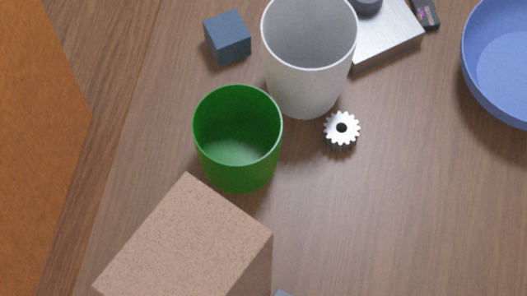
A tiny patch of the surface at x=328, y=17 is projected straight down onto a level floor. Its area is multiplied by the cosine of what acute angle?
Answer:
87 deg
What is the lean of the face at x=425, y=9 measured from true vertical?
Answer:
90 deg
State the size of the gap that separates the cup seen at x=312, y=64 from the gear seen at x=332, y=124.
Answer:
0.9 centimetres
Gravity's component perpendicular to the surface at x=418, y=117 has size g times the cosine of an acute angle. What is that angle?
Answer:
0 deg
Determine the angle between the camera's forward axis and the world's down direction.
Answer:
23 deg
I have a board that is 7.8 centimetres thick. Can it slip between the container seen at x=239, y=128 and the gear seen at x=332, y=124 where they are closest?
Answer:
No
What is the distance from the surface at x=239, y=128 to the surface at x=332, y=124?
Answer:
9.0 centimetres
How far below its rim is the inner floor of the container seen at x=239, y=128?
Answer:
7.2 centimetres
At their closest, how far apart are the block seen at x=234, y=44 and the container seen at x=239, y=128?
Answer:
6.3 centimetres
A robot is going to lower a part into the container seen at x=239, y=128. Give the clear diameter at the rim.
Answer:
7.7 centimetres
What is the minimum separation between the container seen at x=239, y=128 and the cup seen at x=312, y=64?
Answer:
1.7 centimetres
